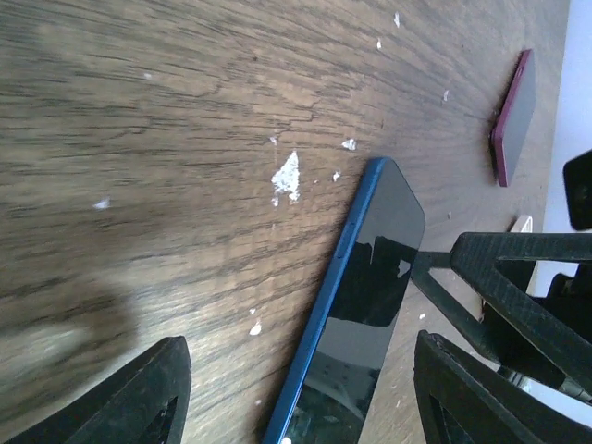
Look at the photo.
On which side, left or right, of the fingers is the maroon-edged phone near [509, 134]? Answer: right
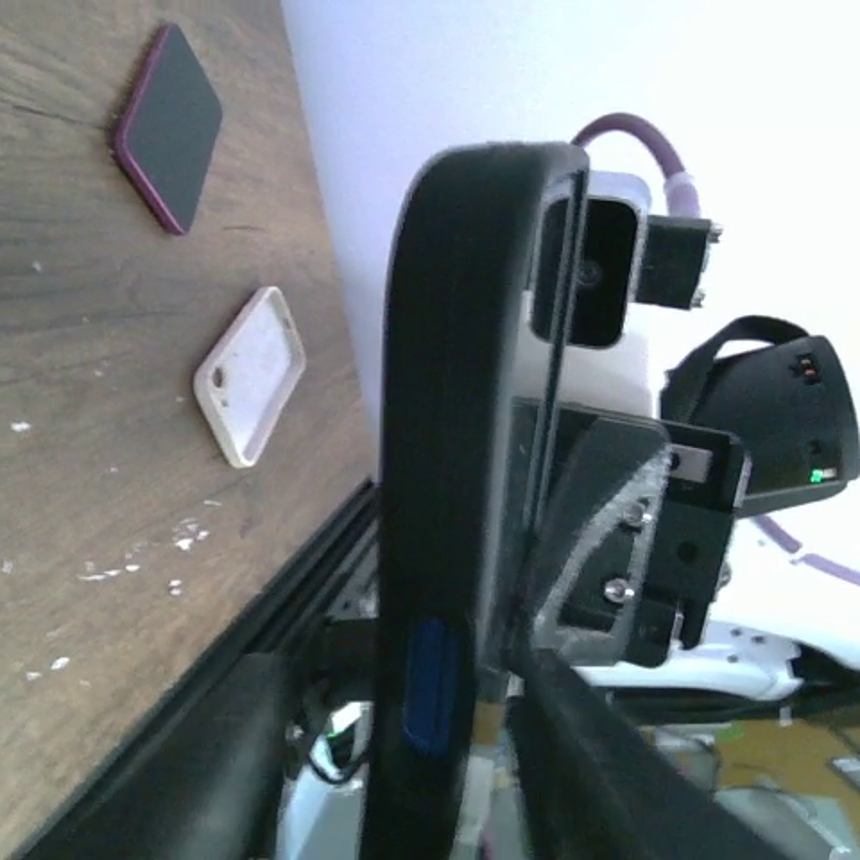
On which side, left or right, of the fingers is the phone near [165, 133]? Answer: left
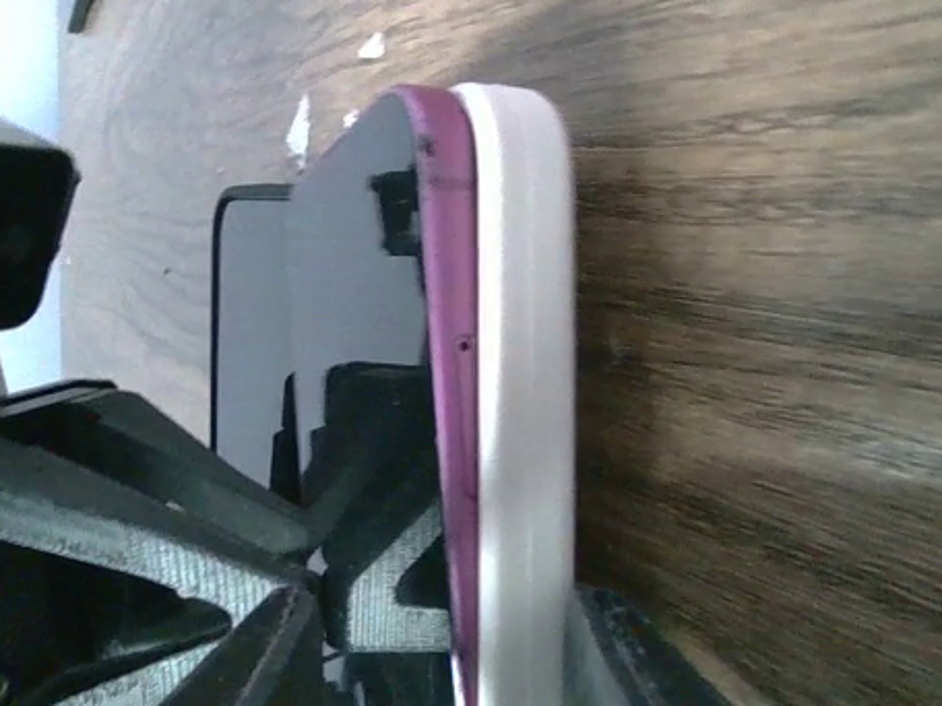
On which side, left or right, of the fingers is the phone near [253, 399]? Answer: left
